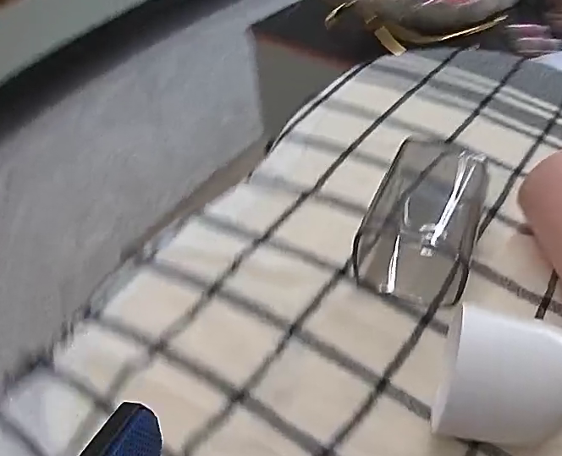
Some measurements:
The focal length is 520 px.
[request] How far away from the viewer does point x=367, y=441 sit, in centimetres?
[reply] 25.2 centimetres
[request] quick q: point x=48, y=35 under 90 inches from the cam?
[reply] yes
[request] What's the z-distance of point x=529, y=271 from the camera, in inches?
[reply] 12.3 inches
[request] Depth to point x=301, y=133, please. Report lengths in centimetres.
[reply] 42.5 centimetres
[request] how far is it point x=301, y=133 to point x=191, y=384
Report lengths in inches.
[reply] 8.9 inches
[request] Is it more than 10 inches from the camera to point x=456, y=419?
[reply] no
